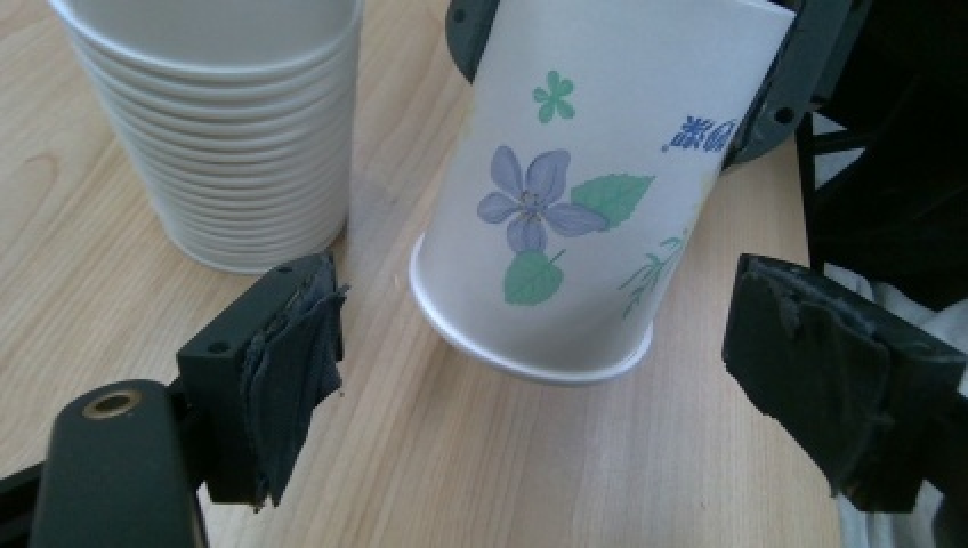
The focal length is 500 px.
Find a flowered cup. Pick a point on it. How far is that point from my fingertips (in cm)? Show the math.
Where the fingertips would meet: pixel (526, 307), depth ~ 11.4 cm
Flowered cup: pixel (617, 85), depth ~ 8.7 cm
Forward = object depth - fingertip depth = 8.7 - 11.4 = -2.7 cm
Right of the fingertips ~ 1.4 cm
Down from the fingertips ~ -4.1 cm
Total distance = sqrt(forward**2 + right**2 + down**2) = sqrt((-2.7)**2 + 1.4**2 + (-4.1)**2) = 5.1 cm
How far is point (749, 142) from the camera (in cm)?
10.0
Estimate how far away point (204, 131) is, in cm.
12.6
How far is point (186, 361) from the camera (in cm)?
6.3
